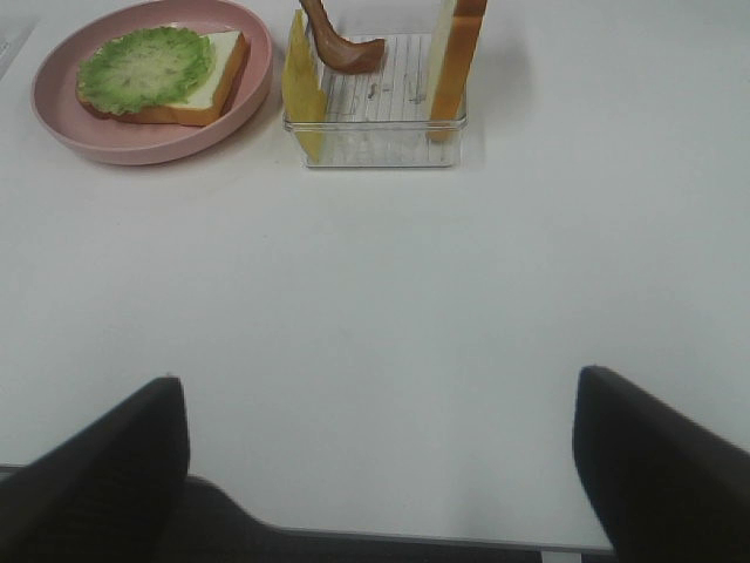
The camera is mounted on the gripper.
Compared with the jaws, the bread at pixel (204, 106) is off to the left.
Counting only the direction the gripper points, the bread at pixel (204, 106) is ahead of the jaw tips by 383 millimeters.
